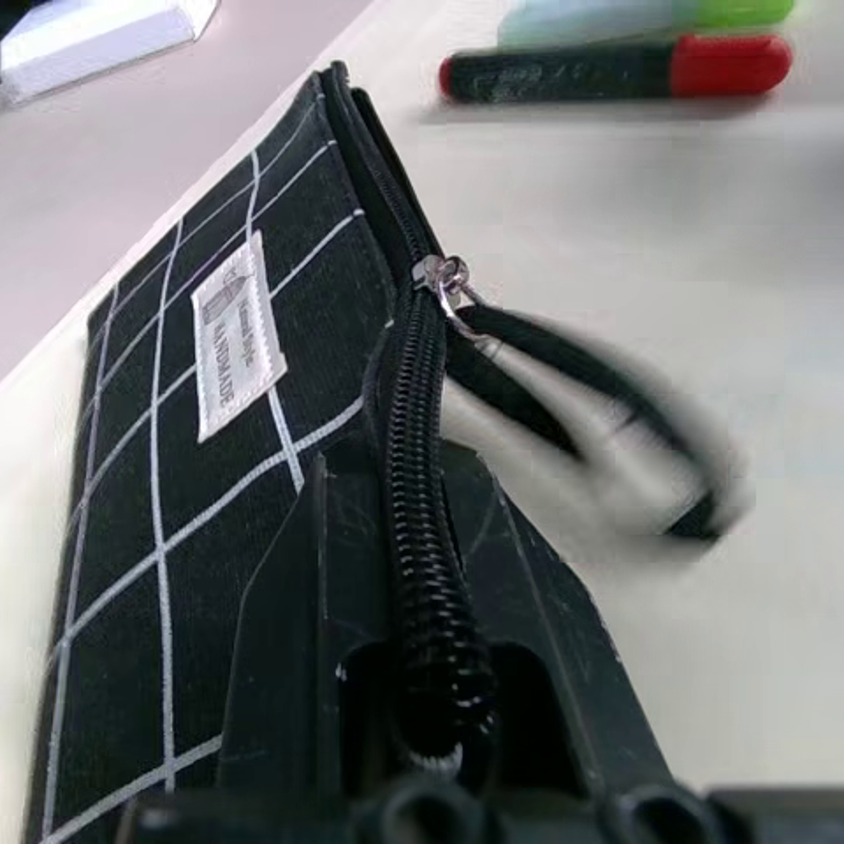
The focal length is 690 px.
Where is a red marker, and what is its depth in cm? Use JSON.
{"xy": [695, 65], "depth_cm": 22.3}
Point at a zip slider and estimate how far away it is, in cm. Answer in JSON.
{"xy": [445, 276], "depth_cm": 11.5}
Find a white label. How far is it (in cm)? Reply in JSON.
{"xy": [241, 361], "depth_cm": 15.5}
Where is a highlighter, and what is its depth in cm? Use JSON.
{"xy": [535, 25], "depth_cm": 28.5}
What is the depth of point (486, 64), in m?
0.274
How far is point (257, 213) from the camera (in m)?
0.189
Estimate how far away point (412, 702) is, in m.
0.061
